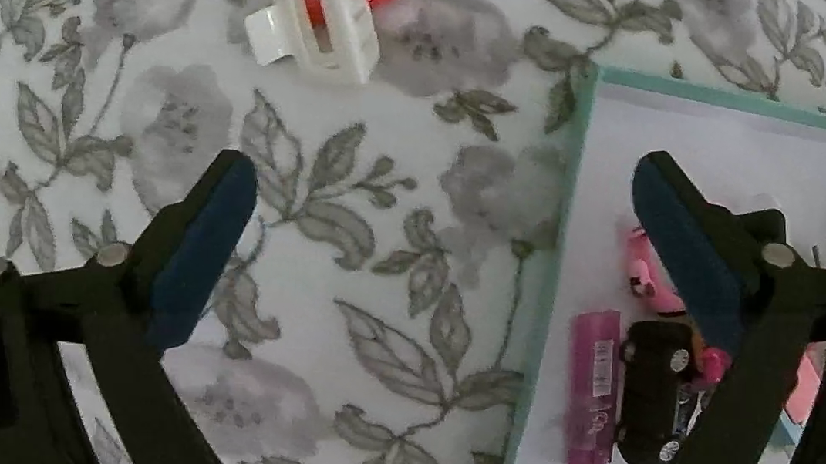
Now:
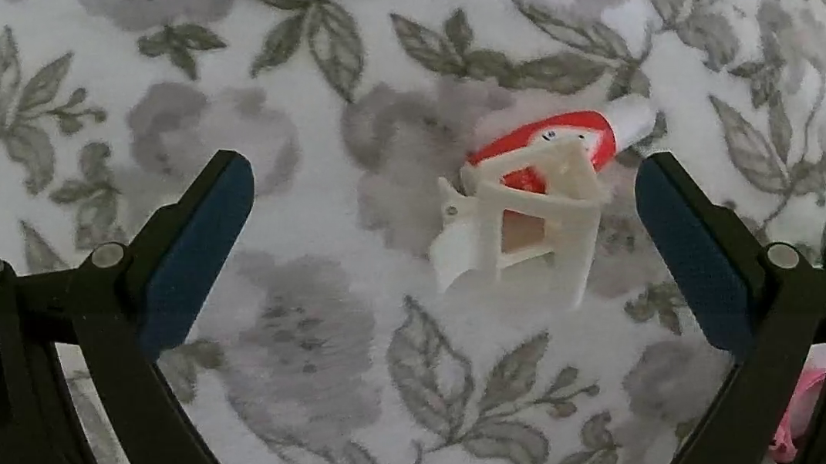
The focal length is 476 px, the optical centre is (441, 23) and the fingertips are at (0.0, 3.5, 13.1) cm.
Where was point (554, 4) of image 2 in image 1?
out of view
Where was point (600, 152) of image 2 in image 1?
out of view
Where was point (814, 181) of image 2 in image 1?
[653, 21]
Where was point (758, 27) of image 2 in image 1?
out of view
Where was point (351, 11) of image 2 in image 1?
out of view
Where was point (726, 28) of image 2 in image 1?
out of view
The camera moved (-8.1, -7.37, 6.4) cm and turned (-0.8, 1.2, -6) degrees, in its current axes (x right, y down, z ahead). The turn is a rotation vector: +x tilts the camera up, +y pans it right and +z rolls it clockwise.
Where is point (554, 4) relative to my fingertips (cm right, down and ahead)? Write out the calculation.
Match in image 1: out of view, so can't triangulate
Depth ≈ 18.9 cm
Right of the camera = (x - centre x) × depth / focal length = (554 - 441) × 18.9 / 476 = 4.5 cm
Down from the camera = (y - centre y) × depth / focal length = (4 - 23) × 18.9 / 476 = -0.8 cm
From the fingertips = (right, down, depth) - fingertips = (4.5, -0.8, 18.9) - (0.0, 3.5, 13.1) = (4.5, -4.3, 5.8) cm
If I closed now, would that point be between the fingertips? no
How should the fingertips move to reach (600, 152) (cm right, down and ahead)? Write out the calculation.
Match in image 1: out of view, so can't triangulate
Depth ≈ 15.4 cm
Right of the camera ≈ 5.5 cm
Down from the camera ≈ 4.5 cm
From the fingertips = (right, down, depth) - fingertips = (5.5, 4.5, 15.4) - (0.0, 3.5, 13.1) = (5.5, 1.0, 2.3) cm
If I closed now, would that point be between the fingertips? no
